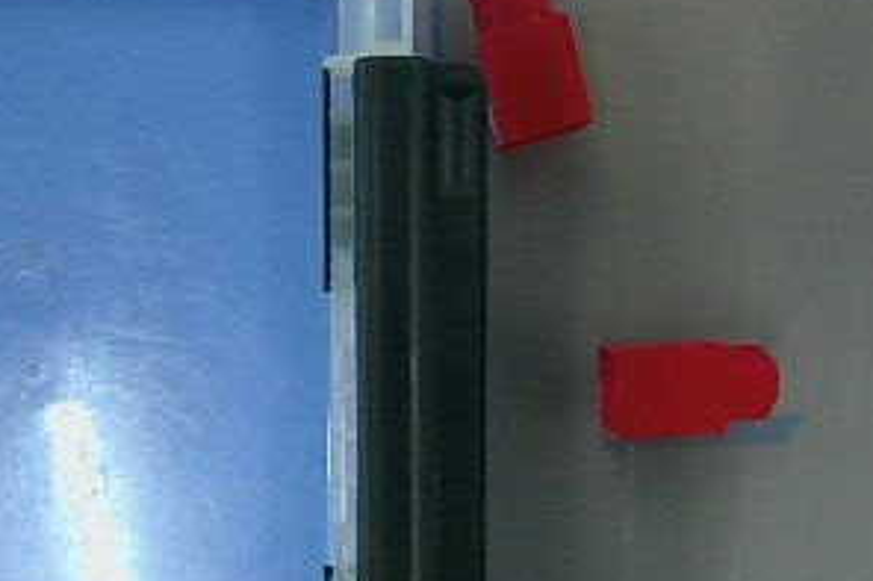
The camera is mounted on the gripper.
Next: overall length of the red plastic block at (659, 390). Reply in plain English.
Somewhere around 6.0 cm.
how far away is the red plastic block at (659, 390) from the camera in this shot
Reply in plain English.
Roughly 46.3 cm.
